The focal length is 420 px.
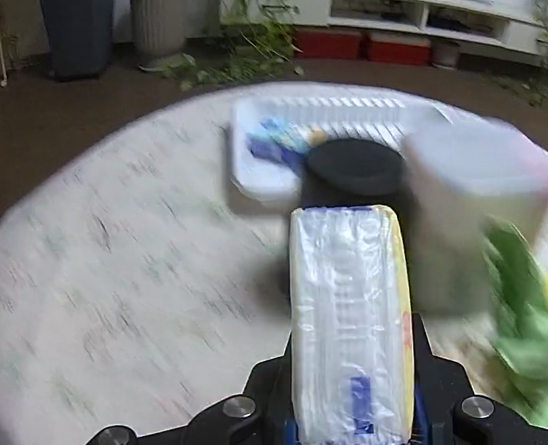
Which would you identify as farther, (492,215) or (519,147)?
(519,147)

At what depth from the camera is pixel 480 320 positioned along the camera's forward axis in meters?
0.29

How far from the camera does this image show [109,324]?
0.935ft

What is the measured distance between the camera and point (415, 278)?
0.28 m

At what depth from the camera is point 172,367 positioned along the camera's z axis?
262 mm

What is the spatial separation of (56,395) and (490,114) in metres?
1.90

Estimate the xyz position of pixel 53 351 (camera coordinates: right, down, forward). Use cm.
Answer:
(-16.3, 9.0, 26.3)

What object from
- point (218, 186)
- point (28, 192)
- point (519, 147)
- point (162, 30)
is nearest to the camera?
point (519, 147)

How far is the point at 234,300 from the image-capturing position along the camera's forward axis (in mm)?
306

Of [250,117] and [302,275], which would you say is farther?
[250,117]

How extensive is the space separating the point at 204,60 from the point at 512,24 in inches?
62.77

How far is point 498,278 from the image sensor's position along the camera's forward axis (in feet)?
0.70

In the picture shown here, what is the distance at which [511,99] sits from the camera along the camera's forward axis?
1.82 metres

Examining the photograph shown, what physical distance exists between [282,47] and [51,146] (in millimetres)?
1087

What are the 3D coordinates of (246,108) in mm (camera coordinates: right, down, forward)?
(-36, -138, 496)

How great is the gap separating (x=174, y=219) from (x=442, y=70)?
210.0 centimetres

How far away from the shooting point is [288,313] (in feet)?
0.98
